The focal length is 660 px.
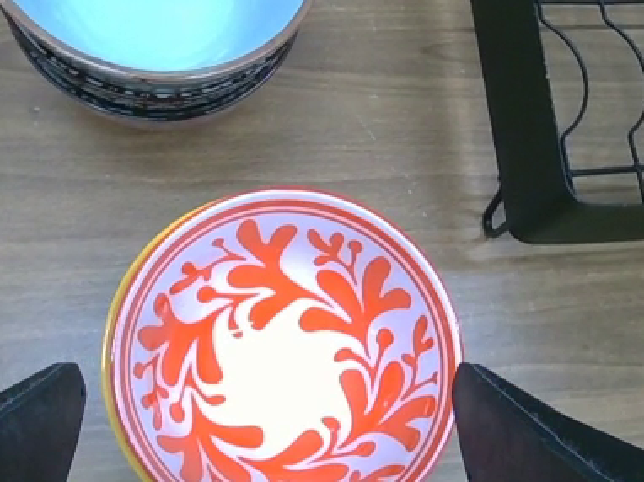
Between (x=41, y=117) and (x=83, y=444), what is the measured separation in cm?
14.8

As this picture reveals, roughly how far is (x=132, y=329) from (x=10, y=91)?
157mm

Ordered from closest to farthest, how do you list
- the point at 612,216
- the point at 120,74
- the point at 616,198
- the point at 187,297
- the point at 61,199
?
the point at 120,74 < the point at 187,297 < the point at 612,216 < the point at 61,199 < the point at 616,198

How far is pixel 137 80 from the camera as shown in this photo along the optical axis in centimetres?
21.7

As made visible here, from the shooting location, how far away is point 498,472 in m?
0.117

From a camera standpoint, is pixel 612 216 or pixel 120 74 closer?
pixel 120 74

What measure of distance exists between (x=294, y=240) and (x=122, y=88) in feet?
0.263

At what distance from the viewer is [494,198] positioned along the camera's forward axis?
0.312 meters

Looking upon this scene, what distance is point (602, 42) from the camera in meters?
0.365

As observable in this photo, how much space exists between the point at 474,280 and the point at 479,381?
0.617 feet

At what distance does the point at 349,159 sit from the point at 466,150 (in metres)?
0.059

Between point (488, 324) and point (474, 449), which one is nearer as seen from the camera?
point (474, 449)

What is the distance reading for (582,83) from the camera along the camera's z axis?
0.355 metres

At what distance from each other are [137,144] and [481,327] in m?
0.181

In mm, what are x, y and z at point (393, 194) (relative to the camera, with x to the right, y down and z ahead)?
(34, -21, 321)

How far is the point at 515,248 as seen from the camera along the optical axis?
324mm

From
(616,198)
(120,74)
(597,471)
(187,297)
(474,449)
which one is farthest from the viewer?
(616,198)

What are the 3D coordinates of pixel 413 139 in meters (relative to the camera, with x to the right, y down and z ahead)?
(0.045, -0.049, 0.330)

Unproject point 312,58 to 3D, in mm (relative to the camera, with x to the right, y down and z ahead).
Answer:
(-5, -89, 333)

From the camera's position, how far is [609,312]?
0.324 meters

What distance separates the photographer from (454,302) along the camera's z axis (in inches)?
12.26

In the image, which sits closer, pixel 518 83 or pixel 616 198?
pixel 518 83

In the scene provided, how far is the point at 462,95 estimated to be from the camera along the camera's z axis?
342mm
